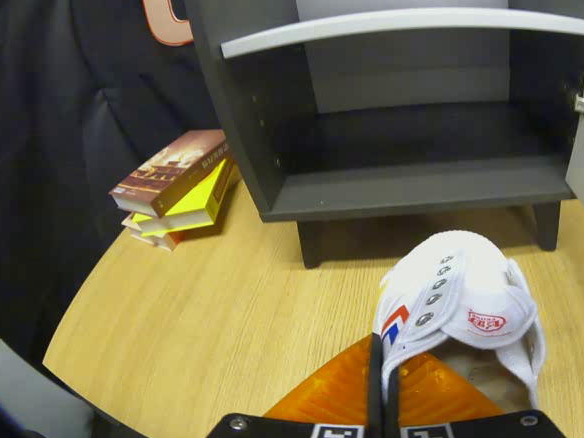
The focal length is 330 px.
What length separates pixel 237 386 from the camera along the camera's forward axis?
0.33 metres

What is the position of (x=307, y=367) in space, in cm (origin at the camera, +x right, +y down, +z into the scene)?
(0.6, 18.1, 31.8)

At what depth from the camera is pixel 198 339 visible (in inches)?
15.55

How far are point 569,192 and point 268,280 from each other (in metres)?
0.39

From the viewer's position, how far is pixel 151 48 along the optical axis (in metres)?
0.70

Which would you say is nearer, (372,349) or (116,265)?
(372,349)

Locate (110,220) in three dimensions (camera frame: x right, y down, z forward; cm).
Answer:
(-57.5, 1.2, 90.8)

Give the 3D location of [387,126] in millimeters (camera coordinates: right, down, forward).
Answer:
(135, -157, 448)

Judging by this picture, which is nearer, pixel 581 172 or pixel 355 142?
pixel 581 172

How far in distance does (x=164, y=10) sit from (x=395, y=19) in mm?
746

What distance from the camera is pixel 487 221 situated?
1.268 feet

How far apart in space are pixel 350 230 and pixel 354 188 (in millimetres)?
127

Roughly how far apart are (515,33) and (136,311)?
2.498 feet

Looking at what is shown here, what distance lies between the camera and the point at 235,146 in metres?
0.31

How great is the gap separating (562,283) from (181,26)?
94.4cm

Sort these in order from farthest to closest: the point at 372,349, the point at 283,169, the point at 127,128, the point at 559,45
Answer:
the point at 127,128 → the point at 283,169 → the point at 559,45 → the point at 372,349

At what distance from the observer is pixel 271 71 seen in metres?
0.36

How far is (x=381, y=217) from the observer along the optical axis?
45.7 cm

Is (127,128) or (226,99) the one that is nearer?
(226,99)

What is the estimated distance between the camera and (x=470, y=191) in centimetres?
29.0

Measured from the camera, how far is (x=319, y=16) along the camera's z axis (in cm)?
42.3

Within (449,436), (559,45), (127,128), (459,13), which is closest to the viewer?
(449,436)

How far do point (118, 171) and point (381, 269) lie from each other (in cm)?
83.7
